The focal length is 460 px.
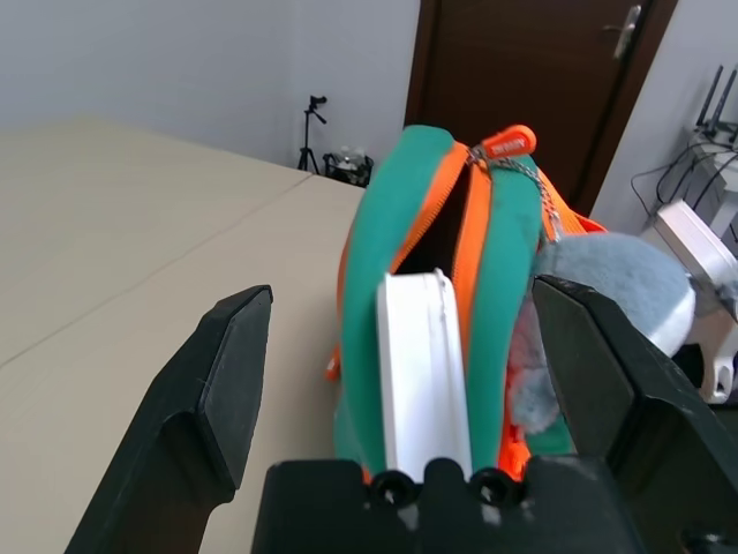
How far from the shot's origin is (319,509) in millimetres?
64

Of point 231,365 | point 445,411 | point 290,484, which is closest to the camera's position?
point 290,484

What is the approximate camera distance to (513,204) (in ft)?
0.673

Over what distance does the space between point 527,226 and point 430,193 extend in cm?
4.5

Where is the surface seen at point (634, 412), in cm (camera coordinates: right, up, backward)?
(4.6, -2.3, -7.8)

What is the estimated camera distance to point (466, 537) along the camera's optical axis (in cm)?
6.0

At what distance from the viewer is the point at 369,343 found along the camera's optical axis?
0.194 meters

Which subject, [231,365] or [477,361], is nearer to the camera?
[231,365]

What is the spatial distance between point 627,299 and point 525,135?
0.285 ft

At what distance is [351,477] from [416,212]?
15.2 cm

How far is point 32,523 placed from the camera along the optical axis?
284mm

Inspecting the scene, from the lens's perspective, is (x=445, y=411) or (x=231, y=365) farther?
(x=445, y=411)

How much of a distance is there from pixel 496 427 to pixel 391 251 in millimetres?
84

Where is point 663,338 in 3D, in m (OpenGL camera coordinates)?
(0.115, -0.024, -0.179)

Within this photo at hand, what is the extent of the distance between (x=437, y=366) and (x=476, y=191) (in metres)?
0.086

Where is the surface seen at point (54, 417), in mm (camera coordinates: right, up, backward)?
(-242, -106, -347)

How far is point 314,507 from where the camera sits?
6.4cm

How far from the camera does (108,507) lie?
6.4 cm

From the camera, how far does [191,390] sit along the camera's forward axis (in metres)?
0.083

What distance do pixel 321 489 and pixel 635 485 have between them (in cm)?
5.8

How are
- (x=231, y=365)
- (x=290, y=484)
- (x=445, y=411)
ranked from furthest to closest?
(x=445, y=411) > (x=231, y=365) > (x=290, y=484)

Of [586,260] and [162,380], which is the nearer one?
[162,380]

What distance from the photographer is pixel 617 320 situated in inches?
3.74
